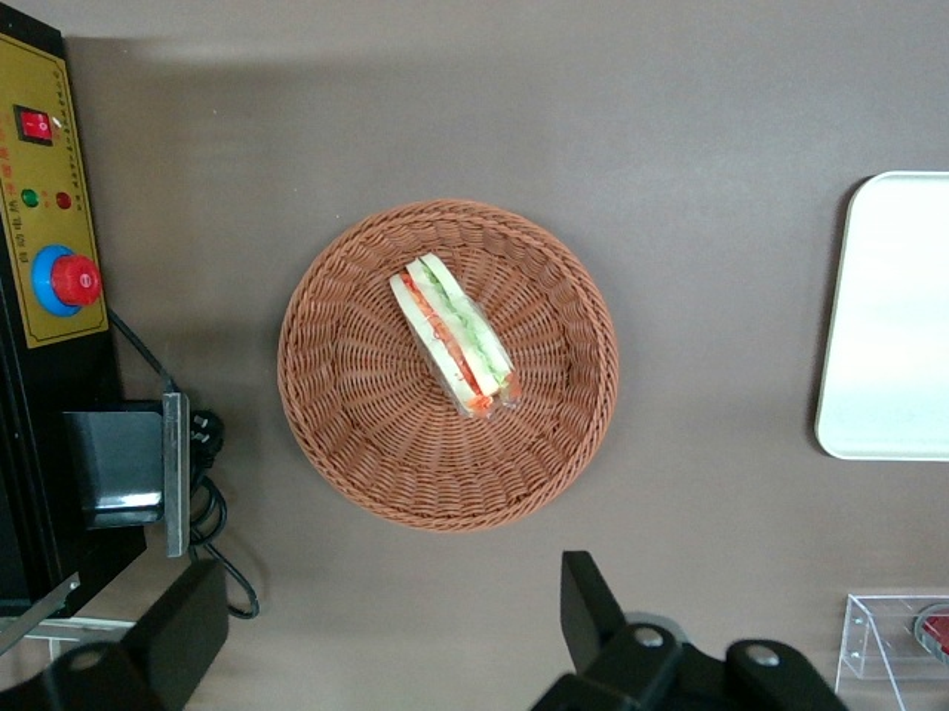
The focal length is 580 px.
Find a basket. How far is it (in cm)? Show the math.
Pixel: (356, 431)
Edges: (278, 365), (617, 365)
Size in pixels = 617 − 278 = 339 px
True size ≈ 29.3 cm
Distance from the camera = focal length × true size / size in pixels = 580 × 29.3 / 339 = 50.1 cm
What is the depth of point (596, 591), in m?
0.12
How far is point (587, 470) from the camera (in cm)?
57.2
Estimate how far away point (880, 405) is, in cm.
54.8
